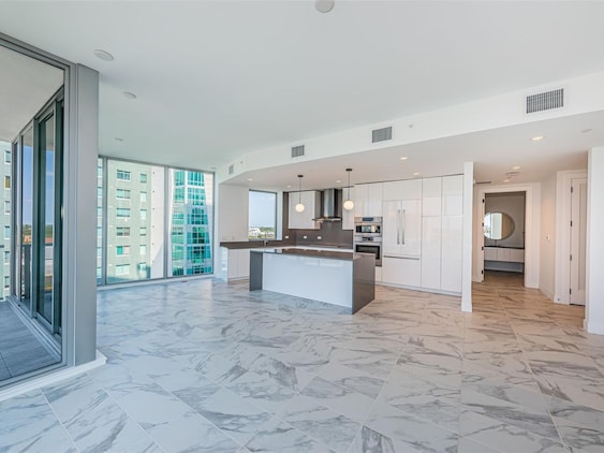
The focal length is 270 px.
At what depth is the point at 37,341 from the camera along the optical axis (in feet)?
10.8

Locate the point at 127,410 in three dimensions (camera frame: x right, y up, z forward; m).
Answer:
(-1.26, -1.33, 2.07)

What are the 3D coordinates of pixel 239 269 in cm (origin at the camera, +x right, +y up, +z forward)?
(-157, -113, 722)

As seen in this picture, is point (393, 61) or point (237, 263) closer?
point (393, 61)

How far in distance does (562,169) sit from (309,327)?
5.37 metres

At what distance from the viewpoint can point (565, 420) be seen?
1848mm

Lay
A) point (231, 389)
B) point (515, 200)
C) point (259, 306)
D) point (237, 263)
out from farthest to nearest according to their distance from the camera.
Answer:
point (515, 200), point (237, 263), point (259, 306), point (231, 389)

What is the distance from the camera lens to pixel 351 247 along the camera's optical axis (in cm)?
763

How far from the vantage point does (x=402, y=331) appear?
357cm

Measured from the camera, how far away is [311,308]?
4.62m

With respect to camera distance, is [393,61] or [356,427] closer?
[356,427]

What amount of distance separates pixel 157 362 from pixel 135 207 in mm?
4604

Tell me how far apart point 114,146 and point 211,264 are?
139 inches

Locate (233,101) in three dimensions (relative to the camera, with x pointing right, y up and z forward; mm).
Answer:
(-786, 1462, 3266)

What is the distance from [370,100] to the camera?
3.08 meters

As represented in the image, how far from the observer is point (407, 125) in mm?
3473

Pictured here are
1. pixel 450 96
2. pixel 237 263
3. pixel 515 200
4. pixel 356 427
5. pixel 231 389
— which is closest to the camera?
pixel 356 427

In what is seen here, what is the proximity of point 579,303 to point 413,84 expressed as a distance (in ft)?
17.2

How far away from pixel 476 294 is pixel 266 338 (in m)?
4.73

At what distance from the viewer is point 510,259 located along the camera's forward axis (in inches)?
330

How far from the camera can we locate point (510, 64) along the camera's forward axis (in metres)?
2.31

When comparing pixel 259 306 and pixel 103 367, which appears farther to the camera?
pixel 259 306

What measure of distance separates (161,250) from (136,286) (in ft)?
3.01
